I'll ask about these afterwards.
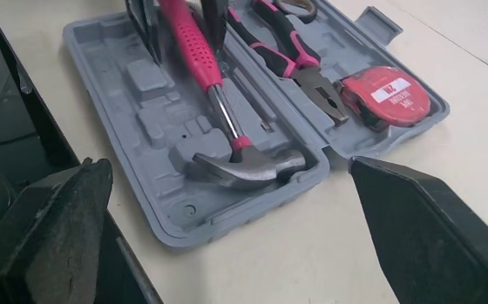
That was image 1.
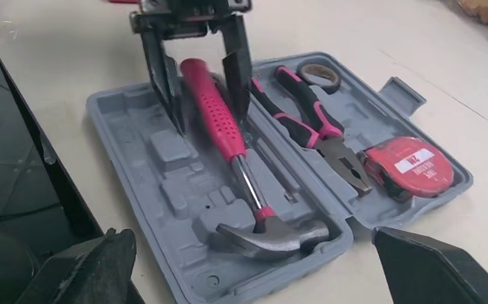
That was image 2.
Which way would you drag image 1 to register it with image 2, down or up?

Down.

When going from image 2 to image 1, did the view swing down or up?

Down.

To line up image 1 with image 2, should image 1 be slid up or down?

Down.

